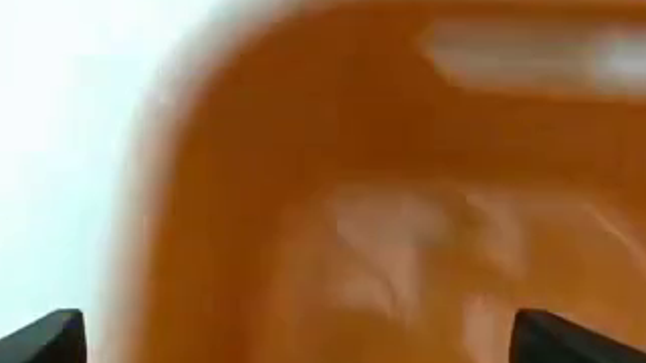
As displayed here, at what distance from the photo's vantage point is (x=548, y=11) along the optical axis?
0.596 feet

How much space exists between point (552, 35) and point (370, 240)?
99 millimetres

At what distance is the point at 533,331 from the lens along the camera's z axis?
0.101m

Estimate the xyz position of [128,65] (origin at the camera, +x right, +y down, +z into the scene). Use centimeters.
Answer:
(-8.3, -4.9, 27.3)

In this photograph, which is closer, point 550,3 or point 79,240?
point 550,3

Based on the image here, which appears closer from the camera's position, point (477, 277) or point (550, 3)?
point (550, 3)

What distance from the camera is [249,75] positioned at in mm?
187

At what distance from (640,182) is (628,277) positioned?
3.7 centimetres

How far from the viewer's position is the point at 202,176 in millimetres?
181

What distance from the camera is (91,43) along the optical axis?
0.275 metres

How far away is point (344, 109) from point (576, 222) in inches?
4.00

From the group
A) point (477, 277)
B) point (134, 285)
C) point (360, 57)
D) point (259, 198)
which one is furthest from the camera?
point (477, 277)

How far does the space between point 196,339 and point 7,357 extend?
109 mm

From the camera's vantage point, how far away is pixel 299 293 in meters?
0.250

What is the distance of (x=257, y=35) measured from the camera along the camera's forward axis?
0.588ft

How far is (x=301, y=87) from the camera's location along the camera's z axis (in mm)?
205

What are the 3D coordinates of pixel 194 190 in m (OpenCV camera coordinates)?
(-0.035, 0.003, 0.176)

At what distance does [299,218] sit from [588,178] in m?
0.104

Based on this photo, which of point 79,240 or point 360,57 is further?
point 79,240

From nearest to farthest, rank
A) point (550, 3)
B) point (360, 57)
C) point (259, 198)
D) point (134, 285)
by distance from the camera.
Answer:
point (134, 285) → point (550, 3) → point (360, 57) → point (259, 198)

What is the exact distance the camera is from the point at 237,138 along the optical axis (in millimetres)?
196

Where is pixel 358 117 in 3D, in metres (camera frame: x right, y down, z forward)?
(0.011, -0.021, 0.226)

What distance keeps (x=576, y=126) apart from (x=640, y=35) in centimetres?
4.4
